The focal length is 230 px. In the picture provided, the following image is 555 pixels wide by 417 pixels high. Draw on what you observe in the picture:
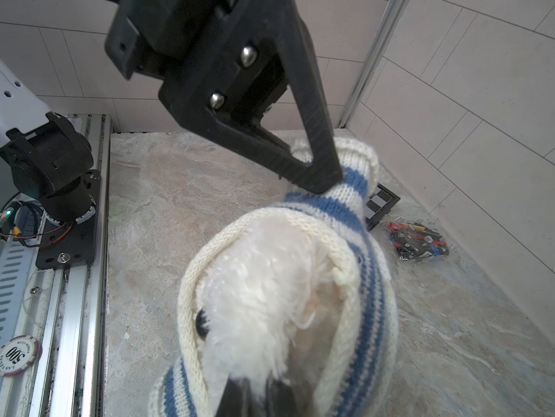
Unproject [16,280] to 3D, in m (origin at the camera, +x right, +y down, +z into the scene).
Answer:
(-0.361, 0.091, 0.278)

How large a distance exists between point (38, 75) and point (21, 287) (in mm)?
444

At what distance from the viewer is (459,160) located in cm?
59.9

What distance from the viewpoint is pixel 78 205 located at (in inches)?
13.21

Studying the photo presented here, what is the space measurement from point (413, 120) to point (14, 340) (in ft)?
2.878

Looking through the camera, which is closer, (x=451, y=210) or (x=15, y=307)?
(x=15, y=307)

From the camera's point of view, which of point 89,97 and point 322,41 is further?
point 322,41

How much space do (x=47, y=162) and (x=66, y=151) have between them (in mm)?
27

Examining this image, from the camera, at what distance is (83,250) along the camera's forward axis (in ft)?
1.059

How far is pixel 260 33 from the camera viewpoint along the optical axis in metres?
0.096

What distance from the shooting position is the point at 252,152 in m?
0.116

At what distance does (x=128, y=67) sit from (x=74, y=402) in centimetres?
33.1

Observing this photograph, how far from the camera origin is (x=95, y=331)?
0.888ft

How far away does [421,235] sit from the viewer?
20.59 inches

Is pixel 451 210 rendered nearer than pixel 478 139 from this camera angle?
No

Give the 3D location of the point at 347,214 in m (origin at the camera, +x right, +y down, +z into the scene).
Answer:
(0.032, 0.003, 0.116)

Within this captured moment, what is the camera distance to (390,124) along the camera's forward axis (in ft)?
2.430
